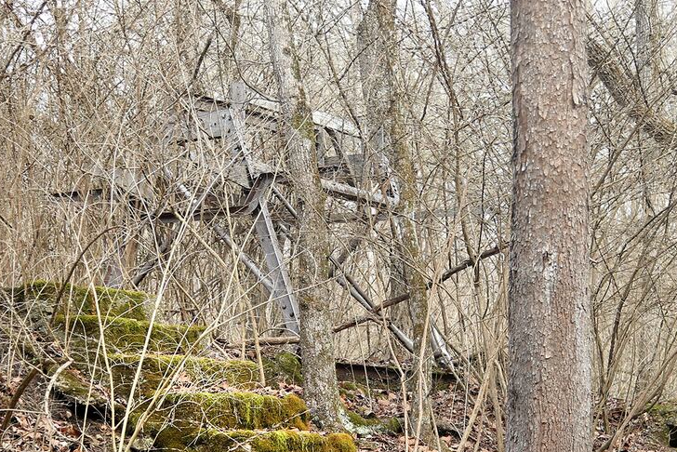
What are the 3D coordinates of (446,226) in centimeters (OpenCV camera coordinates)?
(82, 0, 787)

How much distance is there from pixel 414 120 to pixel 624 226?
175 centimetres

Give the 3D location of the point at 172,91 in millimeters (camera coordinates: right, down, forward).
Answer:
(-1070, -866, 7009)

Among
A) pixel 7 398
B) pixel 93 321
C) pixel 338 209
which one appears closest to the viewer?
pixel 7 398

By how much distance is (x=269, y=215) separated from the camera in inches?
356

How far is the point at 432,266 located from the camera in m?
7.52

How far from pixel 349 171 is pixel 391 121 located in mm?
1499

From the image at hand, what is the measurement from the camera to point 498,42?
24.7ft

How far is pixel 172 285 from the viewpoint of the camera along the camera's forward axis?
30.5 ft

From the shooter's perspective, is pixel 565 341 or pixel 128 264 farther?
pixel 128 264

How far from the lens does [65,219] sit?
8.02 m

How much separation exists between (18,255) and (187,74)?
79.7 inches

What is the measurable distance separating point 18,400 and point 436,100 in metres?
5.32

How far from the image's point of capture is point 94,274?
624cm

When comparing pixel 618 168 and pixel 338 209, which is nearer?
pixel 618 168

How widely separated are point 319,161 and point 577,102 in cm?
557

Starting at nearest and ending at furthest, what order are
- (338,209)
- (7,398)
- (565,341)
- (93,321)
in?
(565,341) < (7,398) < (93,321) < (338,209)

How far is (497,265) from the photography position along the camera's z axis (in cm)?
760

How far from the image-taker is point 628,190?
7230 millimetres

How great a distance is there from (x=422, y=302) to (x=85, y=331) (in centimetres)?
244

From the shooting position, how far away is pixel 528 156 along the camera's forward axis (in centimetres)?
433

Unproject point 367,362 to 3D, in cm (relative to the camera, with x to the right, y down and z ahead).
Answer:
(29, 132, 1008)

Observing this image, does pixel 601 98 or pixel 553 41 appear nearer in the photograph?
pixel 553 41
